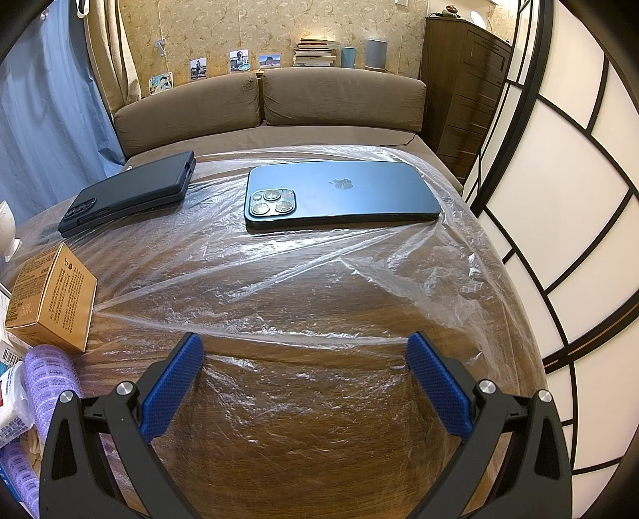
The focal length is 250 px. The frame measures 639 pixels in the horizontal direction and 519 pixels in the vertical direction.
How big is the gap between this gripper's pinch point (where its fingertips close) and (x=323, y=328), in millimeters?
19

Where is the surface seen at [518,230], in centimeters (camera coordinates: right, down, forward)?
(72.5, -14.2, 61.4)

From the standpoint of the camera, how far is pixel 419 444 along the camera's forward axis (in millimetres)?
80

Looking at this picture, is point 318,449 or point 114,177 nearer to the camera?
point 318,449

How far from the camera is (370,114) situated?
1097 millimetres

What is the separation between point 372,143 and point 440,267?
111.8 cm

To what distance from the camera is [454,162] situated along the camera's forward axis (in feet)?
3.992

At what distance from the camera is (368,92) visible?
3.303ft

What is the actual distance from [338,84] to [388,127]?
0.369 meters

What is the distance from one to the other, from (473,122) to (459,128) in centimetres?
11.0

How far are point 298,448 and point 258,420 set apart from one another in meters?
0.020

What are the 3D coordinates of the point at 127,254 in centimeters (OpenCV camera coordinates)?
(-12.9, -1.2, 14.0)

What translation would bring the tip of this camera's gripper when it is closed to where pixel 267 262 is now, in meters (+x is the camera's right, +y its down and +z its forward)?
(-0.024, -0.041, 0.007)

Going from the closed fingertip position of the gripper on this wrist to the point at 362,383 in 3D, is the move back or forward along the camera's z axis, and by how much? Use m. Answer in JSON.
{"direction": "back", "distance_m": 0.030}

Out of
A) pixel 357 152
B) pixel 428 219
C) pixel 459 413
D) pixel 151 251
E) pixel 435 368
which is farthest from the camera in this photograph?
pixel 357 152

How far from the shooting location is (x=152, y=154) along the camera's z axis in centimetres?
107.0

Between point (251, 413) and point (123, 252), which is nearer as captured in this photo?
point (251, 413)

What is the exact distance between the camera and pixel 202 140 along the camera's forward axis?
110.2 cm

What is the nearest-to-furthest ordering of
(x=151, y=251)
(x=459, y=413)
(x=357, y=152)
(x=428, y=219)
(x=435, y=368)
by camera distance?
1. (x=459, y=413)
2. (x=435, y=368)
3. (x=151, y=251)
4. (x=428, y=219)
5. (x=357, y=152)

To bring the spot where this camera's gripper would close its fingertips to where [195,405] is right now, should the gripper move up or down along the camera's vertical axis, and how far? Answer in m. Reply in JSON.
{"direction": "down", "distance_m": 0.023}

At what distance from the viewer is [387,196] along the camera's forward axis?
0.542 feet

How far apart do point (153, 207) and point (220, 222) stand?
0.234 ft

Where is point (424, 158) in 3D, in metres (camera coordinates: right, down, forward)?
(0.557, -0.542, 1.008)

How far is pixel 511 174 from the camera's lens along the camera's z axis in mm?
582

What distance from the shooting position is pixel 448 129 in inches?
41.56

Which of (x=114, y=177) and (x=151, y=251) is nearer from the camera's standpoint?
(x=151, y=251)

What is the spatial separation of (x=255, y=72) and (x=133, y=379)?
143.6 cm
